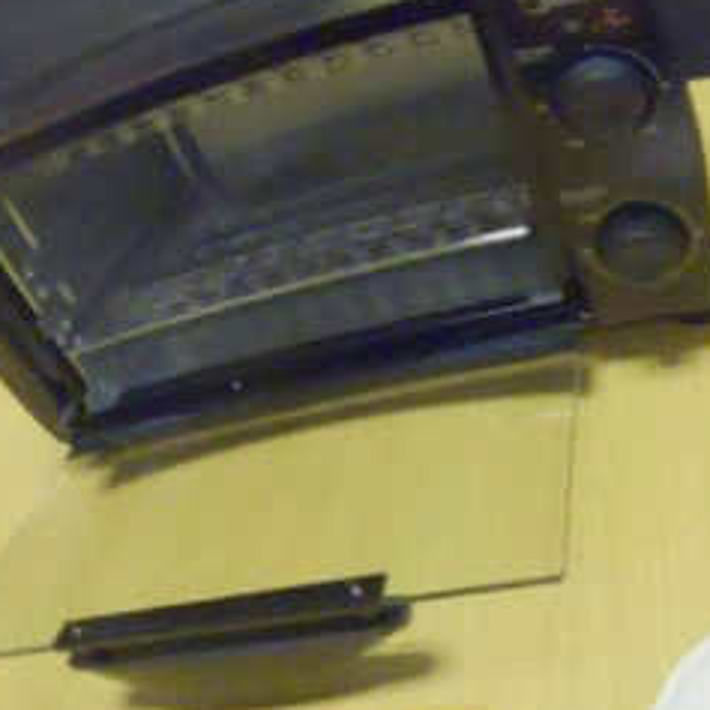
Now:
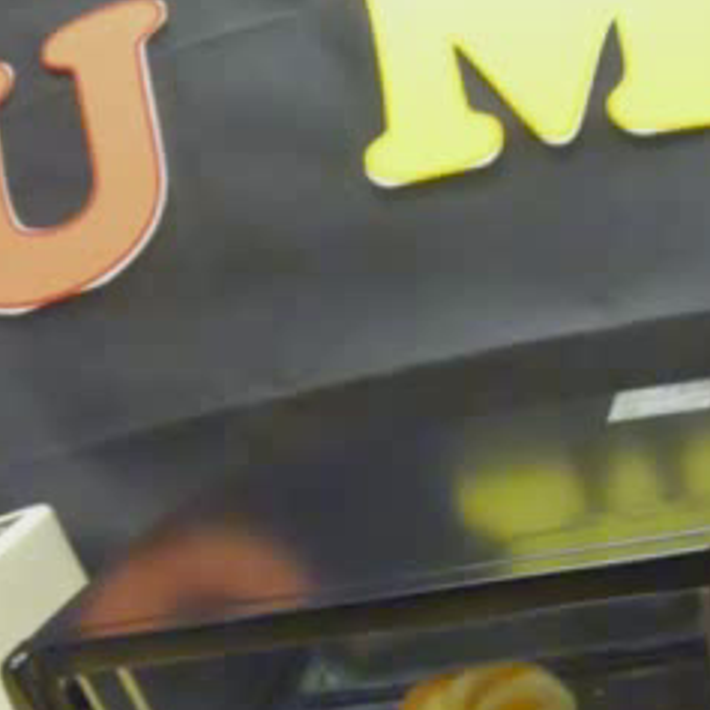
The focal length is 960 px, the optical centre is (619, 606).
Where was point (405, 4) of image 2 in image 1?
out of view
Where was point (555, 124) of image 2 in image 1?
out of view
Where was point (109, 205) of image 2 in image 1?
out of view
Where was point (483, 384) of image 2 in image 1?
out of view
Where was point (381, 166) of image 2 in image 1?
out of view
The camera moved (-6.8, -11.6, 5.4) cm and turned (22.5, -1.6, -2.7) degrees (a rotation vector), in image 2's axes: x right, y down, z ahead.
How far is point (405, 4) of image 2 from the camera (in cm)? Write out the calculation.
Same point in image 1: out of view, so can't triangulate
Estimated depth ≈ 64.6 cm
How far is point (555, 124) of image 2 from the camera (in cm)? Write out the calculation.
Same point in image 1: out of view, so can't triangulate
Estimated depth ≈ 70.1 cm
